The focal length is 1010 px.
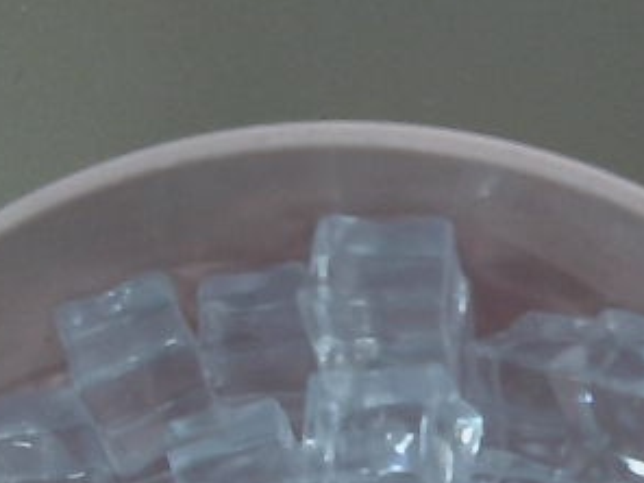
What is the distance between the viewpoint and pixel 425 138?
0.14 meters

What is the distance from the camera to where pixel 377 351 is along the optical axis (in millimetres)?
163

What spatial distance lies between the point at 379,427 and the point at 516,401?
2.3 cm

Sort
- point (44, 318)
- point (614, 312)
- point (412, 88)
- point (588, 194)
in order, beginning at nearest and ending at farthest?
point (588, 194) → point (614, 312) → point (44, 318) → point (412, 88)

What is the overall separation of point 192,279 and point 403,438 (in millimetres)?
46

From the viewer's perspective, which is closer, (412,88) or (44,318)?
(44,318)

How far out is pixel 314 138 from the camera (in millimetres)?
142

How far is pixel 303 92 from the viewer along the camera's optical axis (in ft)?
0.82

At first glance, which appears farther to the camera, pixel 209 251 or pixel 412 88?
pixel 412 88

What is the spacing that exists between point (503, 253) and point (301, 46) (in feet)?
0.36

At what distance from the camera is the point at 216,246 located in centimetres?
17.6

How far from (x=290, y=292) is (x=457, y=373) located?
34 millimetres

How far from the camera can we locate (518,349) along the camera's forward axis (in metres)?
0.16

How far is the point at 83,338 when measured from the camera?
0.17 meters

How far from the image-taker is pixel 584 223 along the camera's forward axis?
14.0cm

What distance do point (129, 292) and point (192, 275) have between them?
0.43 inches

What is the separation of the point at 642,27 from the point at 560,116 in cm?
2.8

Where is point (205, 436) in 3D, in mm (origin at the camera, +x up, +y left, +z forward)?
(-32, 19, 170)

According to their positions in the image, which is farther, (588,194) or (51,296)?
(51,296)

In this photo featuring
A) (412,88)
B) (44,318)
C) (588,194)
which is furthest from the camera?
(412,88)

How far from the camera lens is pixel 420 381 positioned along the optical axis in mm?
163

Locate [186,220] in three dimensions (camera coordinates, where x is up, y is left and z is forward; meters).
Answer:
(0.003, 0.021, 0.166)

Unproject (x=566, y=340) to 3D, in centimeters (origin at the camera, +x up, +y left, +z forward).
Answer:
(-1.6, -3.9, 15.8)
